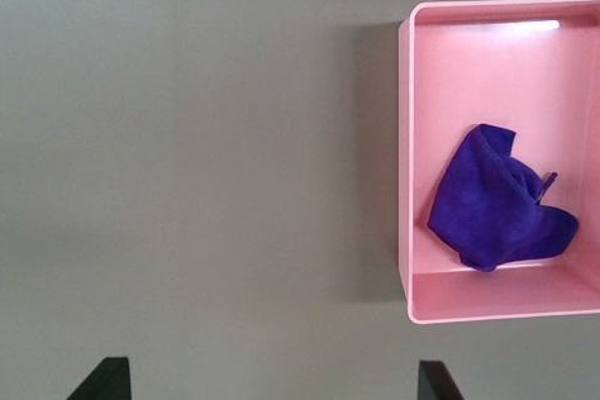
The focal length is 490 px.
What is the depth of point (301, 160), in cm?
57.2
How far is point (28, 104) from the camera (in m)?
0.544
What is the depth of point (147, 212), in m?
0.583
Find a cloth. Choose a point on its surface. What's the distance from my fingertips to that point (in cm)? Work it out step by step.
Where the fingertips would meet: pixel (279, 371), depth ≈ 16.4 cm
Cloth: pixel (498, 204), depth ≈ 55.2 cm
Forward = object depth - fingertip depth = 55.2 - 16.4 = 38.8 cm
Right of the fingertips ≈ 22.1 cm
Down from the fingertips ≈ -4.7 cm
Straight-line distance = √(forward² + right² + down²) = √(38.8² + 22.1² + (-4.7)²) = 44.9 cm
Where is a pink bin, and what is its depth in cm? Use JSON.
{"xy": [406, 166], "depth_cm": 50.7}
